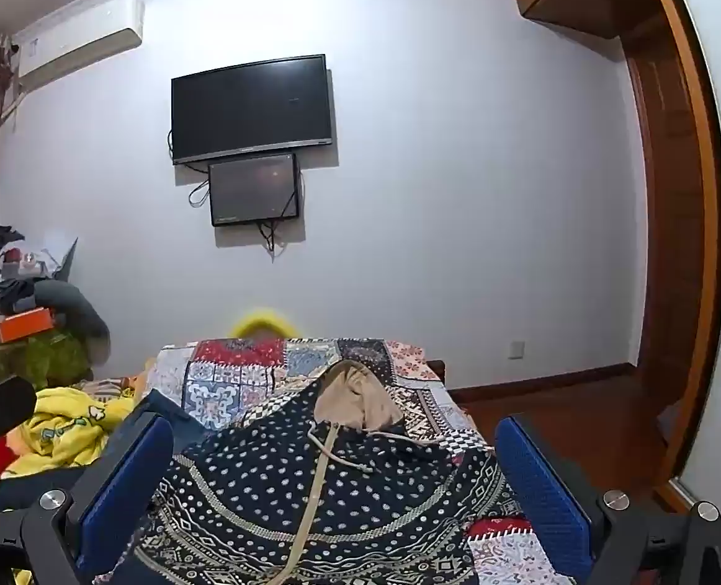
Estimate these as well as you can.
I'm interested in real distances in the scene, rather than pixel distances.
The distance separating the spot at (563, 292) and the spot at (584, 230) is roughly 35.7 centimetres.
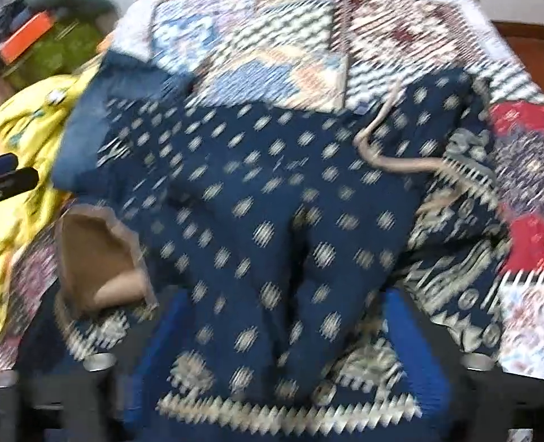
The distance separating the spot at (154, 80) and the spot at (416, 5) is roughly 47.9 centimetres.
